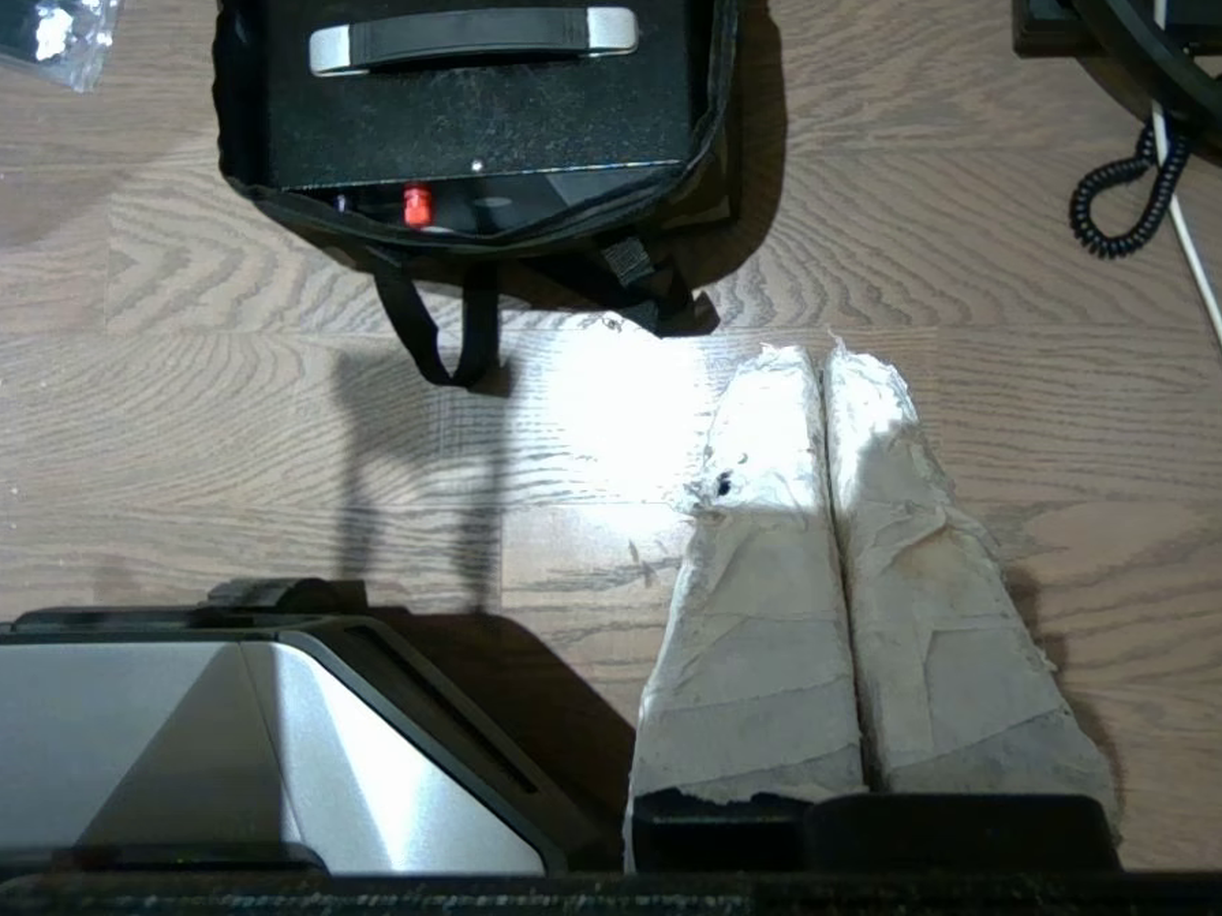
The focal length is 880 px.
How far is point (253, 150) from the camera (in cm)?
52.9
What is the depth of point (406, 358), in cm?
67.6
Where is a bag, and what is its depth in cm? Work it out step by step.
Pixel: (473, 78)
Edge pixels: (220, 160), (733, 160)
Size in the image = 733 - 220 = 513 px
Real size ≈ 30.7 cm
Distance = focal length × real size / size in the image = 880 × 30.7 / 513 = 52.7 cm
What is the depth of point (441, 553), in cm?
66.5
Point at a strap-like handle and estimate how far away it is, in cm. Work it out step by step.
Pixel: (546, 33)
Edge pixels: (309, 50), (636, 24)
Size in the image = √((636 - 309)² + (50 - 24)²) = 328 px
Real size ≈ 19.9 cm
Distance = focal length × real size / size in the image = 880 × 19.9 / 328 = 53.4 cm
